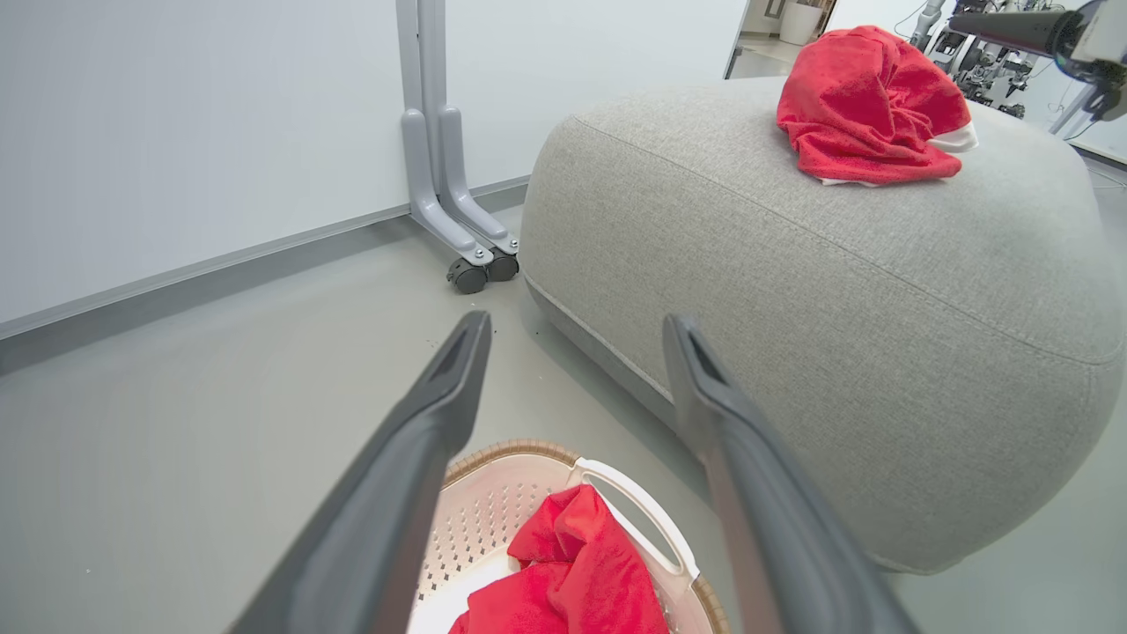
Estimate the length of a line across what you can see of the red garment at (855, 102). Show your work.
True span ≈ 16.8 cm
Edges: (782, 95), (969, 114)
Apparent span = sqrt((969 - 782)^2 + (114 - 95)^2) = 188 px
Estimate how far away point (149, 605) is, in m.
0.35
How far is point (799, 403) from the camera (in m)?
0.35
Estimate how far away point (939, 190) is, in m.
0.36
